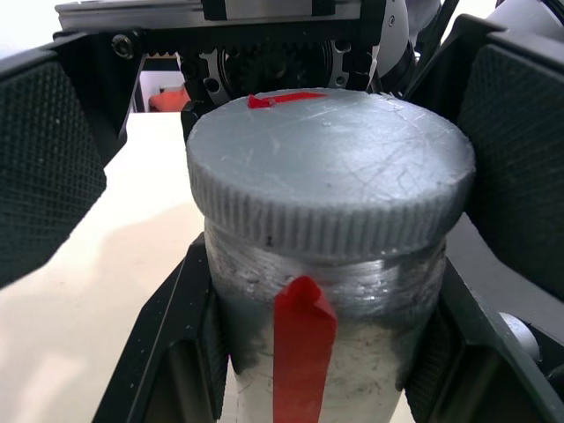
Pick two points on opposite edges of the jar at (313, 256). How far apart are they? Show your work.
Physical size ≈ 4.1 cm
Edges: (208, 256), (444, 256)
Size in pixels = 444 − 208 = 236 px
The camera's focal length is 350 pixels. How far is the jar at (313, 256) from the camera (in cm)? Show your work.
Depth = focal length × physical size / size in pixels = 350 × 4.1 / 236 = 6.1 cm
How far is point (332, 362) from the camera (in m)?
0.06
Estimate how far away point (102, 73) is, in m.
0.08
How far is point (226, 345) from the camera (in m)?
0.07
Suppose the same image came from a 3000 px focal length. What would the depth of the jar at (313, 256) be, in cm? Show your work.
Depth = focal length × physical size / size in pixels = 3000 × 4.1 / 236 = 52.1 cm
